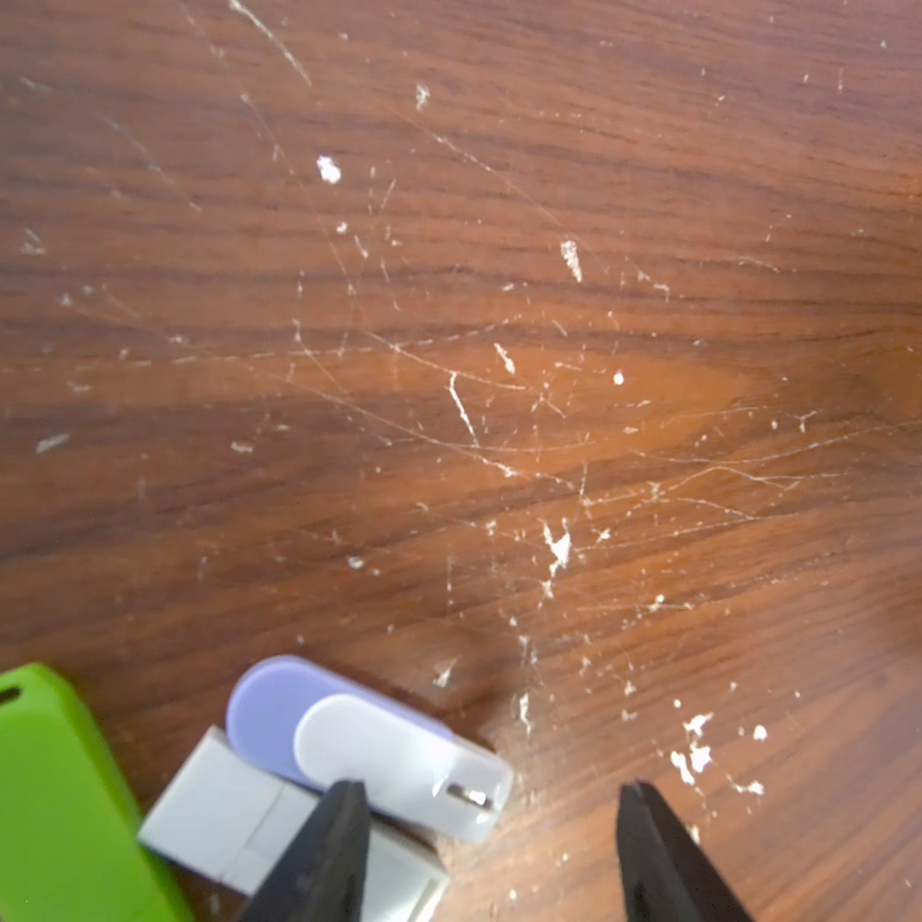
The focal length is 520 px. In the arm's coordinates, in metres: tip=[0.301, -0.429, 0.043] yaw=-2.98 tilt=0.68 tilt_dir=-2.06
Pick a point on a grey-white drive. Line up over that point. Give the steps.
Grey-white drive: at (227, 810)
Going straight down, the gripper lands at: (468, 754)
Gap right in the image ≈ -0.044 m
Gap up in the image ≈ -0.001 m
Image right, in the arm's axes = (cos(yaw), sin(yaw)) = (cos(-2.98), sin(-2.98)) = (-0.987, -0.161)
Image up, in the arm's axes = (-sin(yaw), cos(yaw)) = (0.161, -0.987)
Move = gap right × image right + gap up × image up = -0.044 × (-0.987, -0.161) + (-0.001) × (0.161, -0.987) = (0.043, 0.008) m
New position = tip + move = (0.301, -0.429) + (0.043, 0.008) = (0.344, -0.421) m
Distance to move = √(0.043² + 0.008²) = 0.044 m
Lined up to begin with (within 0.02 m)? 0.044 ≥ 0.02, so no
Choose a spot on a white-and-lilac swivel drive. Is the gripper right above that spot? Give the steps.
White-and-lilac swivel drive: at (380, 751)
Going straight down, the gripper lands at: (468, 754)
Gap right in the image ≈ -0.018 m
Gap up in the image ≈ 0.004 m
Image right, in the arm's axes = (cos(yaw), sin(yaw)) = (cos(-2.98), sin(-2.98)) = (-0.987, -0.161)
Image up, in the arm's axes = (-sin(yaw), cos(yaw)) = (0.161, -0.987)
Move = gap right × image right + gap up × image up = -0.018 × (-0.987, -0.161) + 0.004 × (0.161, -0.987) = (0.018, -0.001) m
New position = tip + move = (0.301, -0.429) + (0.018, -0.001) = (0.319, -0.430) m
Distance to move = √(0.018² + (-0.001)²) = 0.018 m
Lined up (within 0.02 m)? 0.018 < 0.02, so yes
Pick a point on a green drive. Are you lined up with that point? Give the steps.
Green drive: at (30, 799)
Going straight down, the gripper lands at: (468, 754)
Gap right in the image ≈ -0.071 m
Gap up in the image ≈ 0.006 m (measured parallel to the ground, though from here the point appears below the landing spot)
Image right, in the arm's axes = (cos(yaw), sin(yaw)) = (cos(-2.98), sin(-2.98)) = (-0.987, -0.161)
Image up, in the arm's axes = (-sin(yaw), cos(yaw)) = (0.161, -0.987)
Move = gap right × image right + gap up × image up = -0.071 × (-0.987, -0.161) + 0.006 × (0.161, -0.987) = (0.071, 0.006) m
New position = tip + move = (0.301, -0.429) + (0.071, 0.006) = (0.372, -0.423) m
Distance to move = √(0.071² + 0.006²) = 0.071 m
Lined up (within 0.02 m)? 0.071 ≥ 0.02, so no
